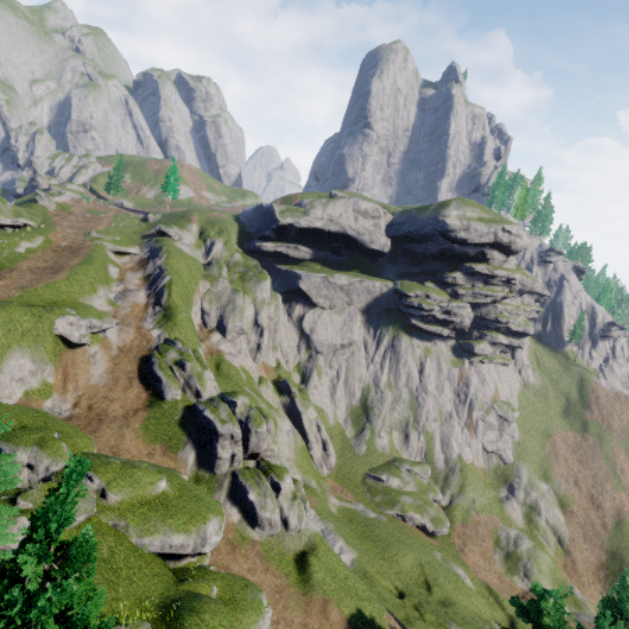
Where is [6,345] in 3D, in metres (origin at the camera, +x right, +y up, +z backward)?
(-27.21, -2.73, -37.20)

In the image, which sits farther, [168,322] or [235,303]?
[235,303]

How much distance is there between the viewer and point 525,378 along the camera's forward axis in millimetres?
84539

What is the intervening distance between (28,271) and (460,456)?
212 ft

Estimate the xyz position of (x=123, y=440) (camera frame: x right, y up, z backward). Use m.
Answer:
(-16.57, -10.77, -38.16)

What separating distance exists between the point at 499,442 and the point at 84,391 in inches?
2450

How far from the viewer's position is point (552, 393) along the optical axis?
85.6m

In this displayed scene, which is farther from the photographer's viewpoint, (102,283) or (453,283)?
(453,283)

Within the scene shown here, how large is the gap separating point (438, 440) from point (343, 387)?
1611cm

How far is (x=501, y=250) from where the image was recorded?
77366 mm

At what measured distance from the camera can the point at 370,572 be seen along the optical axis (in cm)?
4770

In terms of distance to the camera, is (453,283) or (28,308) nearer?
(28,308)

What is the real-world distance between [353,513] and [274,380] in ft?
64.5

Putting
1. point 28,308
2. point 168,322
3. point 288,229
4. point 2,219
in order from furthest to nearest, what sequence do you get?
point 288,229 → point 2,219 → point 168,322 → point 28,308

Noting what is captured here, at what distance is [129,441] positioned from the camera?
126 feet

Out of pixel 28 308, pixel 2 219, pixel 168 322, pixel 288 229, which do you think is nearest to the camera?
pixel 28 308

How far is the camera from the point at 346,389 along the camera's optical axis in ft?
239

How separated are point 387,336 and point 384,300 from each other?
6057mm

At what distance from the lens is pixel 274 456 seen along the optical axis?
137ft

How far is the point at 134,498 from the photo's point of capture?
26.1 m

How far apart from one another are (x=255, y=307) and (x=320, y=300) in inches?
507

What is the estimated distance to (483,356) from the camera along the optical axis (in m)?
79.9

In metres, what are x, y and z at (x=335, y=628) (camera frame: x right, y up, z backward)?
(1.25, -21.74, -33.67)
